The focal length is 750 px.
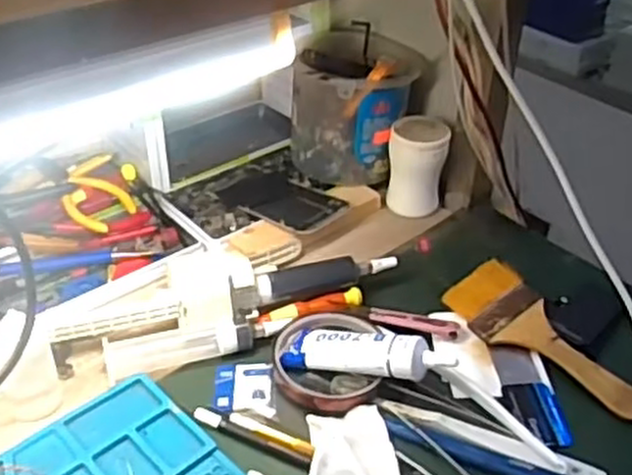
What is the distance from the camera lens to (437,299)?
2.025 ft

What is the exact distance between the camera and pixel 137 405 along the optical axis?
1.687 ft

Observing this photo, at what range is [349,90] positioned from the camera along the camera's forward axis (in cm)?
65.5

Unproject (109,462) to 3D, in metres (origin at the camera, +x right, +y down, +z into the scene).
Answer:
(-0.131, 0.142, 0.479)

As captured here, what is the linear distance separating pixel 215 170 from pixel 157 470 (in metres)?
0.354

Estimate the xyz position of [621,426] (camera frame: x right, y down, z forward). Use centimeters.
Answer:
(20.8, 12.8, 51.3)

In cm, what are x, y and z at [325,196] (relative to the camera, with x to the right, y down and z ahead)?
(0.9, -3.8, 70.2)

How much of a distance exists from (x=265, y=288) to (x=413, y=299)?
13.2 centimetres

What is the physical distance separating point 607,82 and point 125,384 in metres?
1.013

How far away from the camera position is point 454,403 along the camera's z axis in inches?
20.43

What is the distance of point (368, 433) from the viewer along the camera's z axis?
0.502m

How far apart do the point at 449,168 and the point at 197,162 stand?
265 mm

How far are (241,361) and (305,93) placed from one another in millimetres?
269

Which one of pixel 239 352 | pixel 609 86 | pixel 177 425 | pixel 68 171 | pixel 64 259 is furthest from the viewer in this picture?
pixel 609 86

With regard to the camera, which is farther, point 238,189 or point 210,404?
point 238,189

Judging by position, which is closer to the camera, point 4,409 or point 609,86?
point 4,409

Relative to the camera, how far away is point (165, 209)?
2.267ft

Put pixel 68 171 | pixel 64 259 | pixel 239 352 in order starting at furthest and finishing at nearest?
pixel 68 171 → pixel 64 259 → pixel 239 352

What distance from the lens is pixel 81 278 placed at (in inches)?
24.55

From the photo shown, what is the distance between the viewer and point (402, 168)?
69.1 centimetres

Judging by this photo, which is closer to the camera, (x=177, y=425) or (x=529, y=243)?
(x=177, y=425)

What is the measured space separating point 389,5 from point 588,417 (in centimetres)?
42.2

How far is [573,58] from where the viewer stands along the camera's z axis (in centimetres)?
128.5
